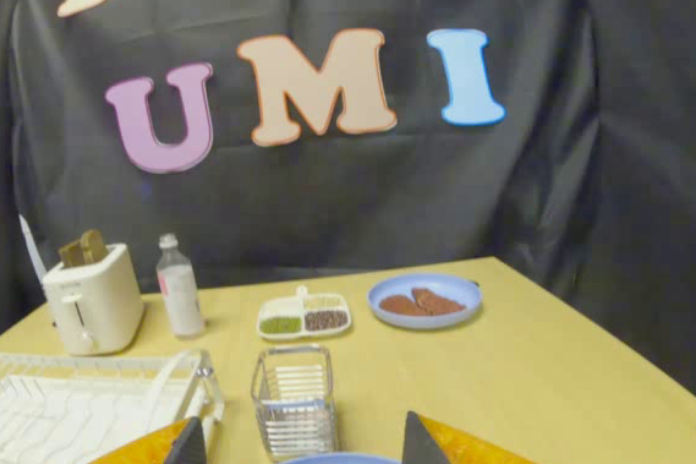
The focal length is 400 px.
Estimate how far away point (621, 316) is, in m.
0.839
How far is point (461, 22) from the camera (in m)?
0.812
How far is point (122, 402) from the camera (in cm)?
47.0
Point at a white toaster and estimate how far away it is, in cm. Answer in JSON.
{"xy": [94, 291], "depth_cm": 59.5}
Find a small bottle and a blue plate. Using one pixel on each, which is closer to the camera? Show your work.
Small bottle: at (176, 273), depth ≈ 63.2 cm
Blue plate: at (448, 285), depth ≈ 70.4 cm
Compare the depths: 63.2 < 70.4
Closer: small bottle
